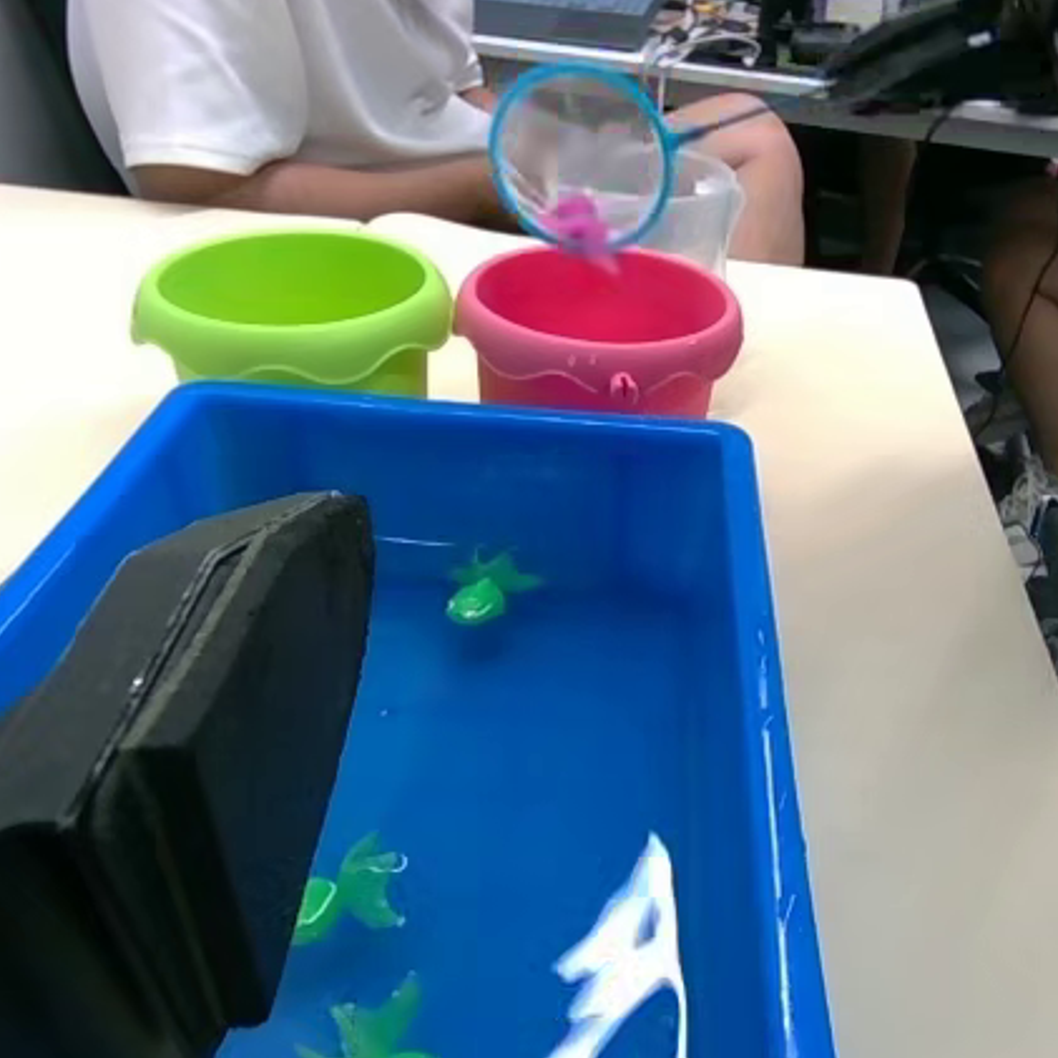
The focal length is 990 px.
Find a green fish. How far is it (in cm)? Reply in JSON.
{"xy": [491, 581], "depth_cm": 35.2}
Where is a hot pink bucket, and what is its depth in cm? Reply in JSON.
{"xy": [652, 350], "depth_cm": 35.4}
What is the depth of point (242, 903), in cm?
6.5
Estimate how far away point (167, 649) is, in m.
0.063
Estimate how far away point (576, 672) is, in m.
0.329
